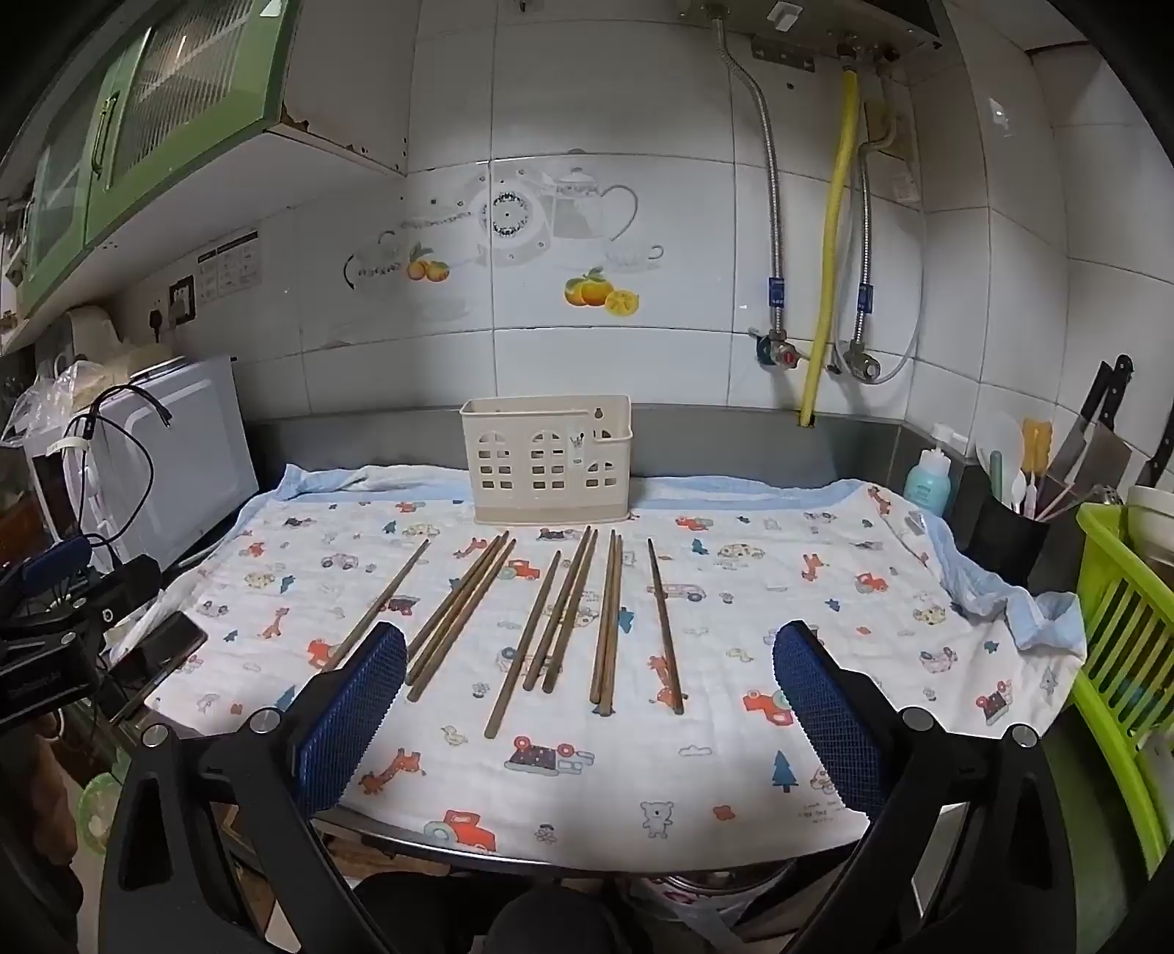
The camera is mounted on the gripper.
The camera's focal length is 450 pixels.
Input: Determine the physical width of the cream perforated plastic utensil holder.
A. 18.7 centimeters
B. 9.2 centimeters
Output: A
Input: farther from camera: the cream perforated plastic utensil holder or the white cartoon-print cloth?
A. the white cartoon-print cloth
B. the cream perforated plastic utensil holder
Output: B
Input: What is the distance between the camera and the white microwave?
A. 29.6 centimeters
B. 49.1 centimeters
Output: B
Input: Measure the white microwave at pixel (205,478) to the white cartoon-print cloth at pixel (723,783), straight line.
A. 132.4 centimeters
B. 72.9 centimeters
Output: B
